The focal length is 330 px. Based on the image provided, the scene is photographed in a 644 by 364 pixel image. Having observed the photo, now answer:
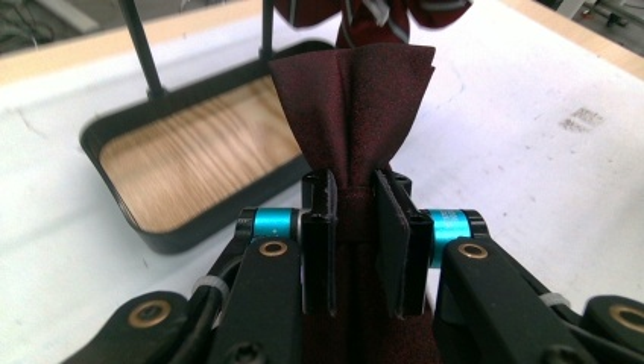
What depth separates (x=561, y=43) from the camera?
39.7cm

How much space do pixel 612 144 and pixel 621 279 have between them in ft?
0.470

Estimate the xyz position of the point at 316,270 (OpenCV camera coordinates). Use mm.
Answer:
(-1, 21, 79)

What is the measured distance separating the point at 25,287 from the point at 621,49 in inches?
26.50

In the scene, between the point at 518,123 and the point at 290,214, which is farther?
the point at 518,123

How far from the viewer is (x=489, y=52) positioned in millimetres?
364

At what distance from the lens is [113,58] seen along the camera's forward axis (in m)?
0.281

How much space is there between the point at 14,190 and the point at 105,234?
6.7 centimetres

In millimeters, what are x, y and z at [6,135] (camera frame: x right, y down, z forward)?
(-215, -32, 223)

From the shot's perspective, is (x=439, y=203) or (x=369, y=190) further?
(x=439, y=203)

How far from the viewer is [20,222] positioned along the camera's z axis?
0.190 metres

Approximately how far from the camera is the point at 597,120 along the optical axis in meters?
0.316

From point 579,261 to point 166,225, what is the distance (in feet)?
0.882

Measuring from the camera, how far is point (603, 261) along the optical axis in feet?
0.737

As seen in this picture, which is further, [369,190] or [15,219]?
[15,219]

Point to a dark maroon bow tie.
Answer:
(357, 99)

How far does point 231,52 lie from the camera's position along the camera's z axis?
0.305m

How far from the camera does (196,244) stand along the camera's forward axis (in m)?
0.194
